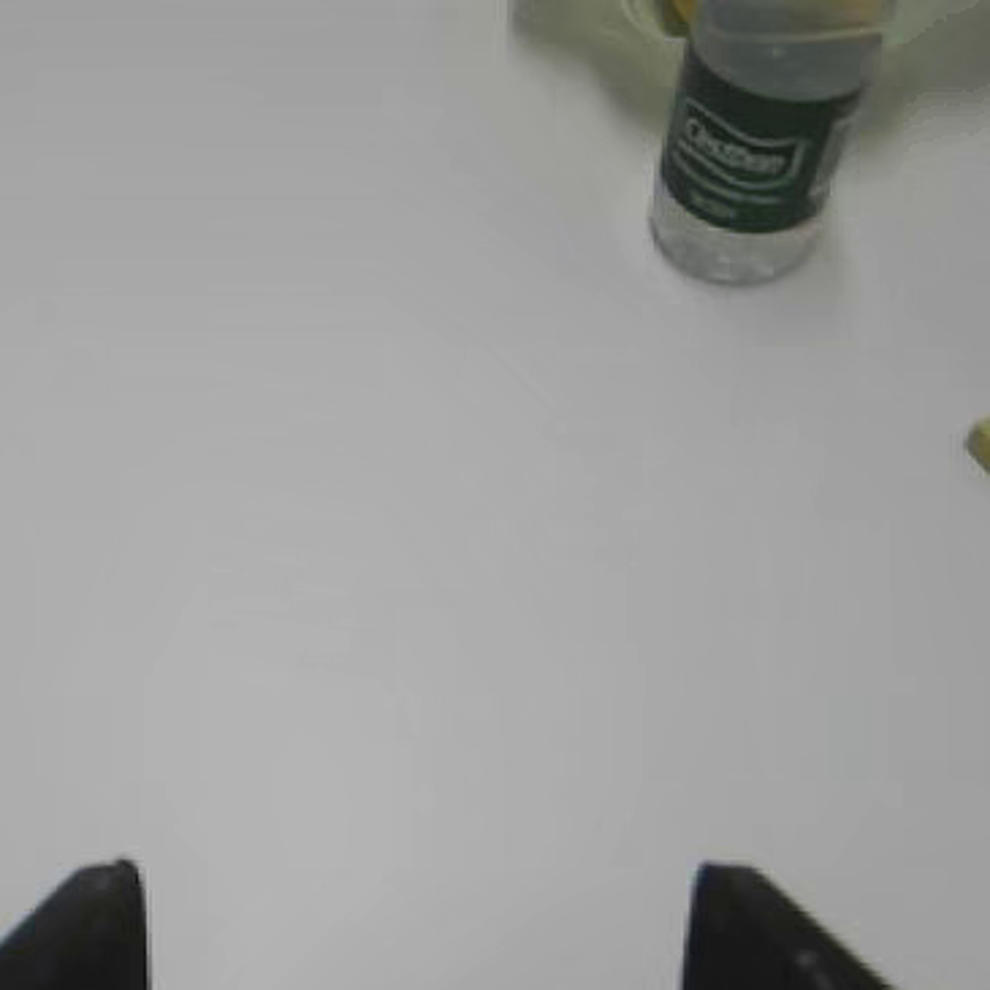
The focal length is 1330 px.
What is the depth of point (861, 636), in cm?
39.2
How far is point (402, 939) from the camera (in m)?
0.343
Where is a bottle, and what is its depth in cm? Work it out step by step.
Position in the image: (777, 69)
Edges: (673, 103), (840, 151)
Apparent span = √((840 - 673)² + (151 - 103)²) = 174 px
True span ≈ 5.4 cm
Distance from the camera = focal length × true span / apparent span = 1330 × 5.4 / 174 = 41.3 cm
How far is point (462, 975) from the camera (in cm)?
33.8
